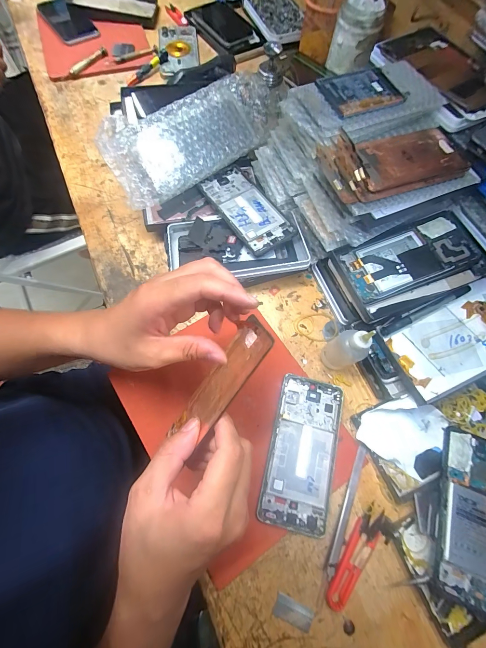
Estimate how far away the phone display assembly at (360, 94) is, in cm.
32.0
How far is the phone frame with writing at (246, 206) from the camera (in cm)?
40.4
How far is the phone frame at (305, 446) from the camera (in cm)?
31.9
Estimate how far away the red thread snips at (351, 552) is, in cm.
29.1
